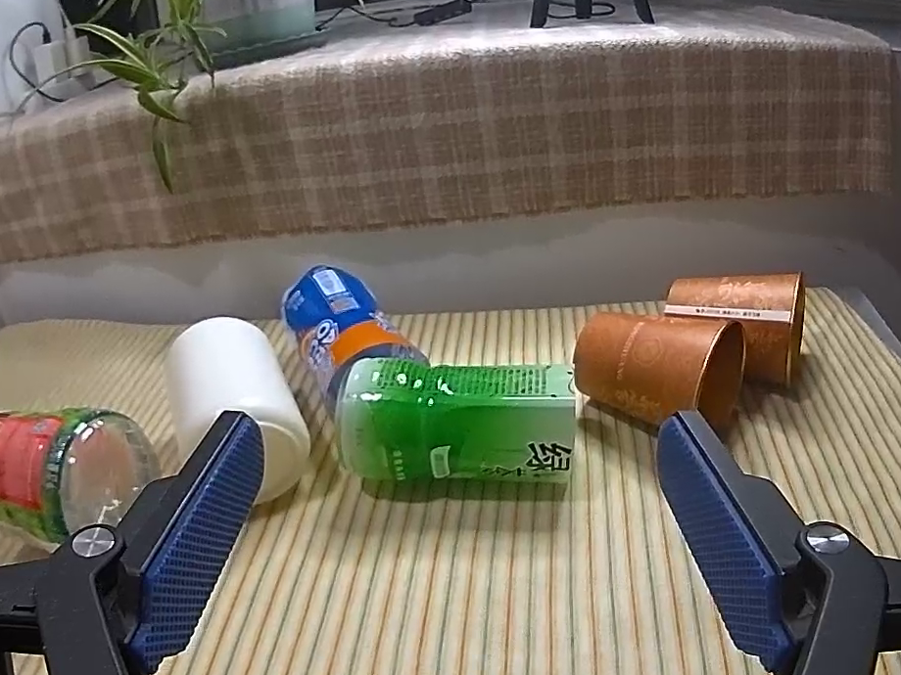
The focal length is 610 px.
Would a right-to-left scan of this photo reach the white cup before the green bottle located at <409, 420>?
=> no
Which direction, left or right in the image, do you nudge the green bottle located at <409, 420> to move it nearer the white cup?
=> left
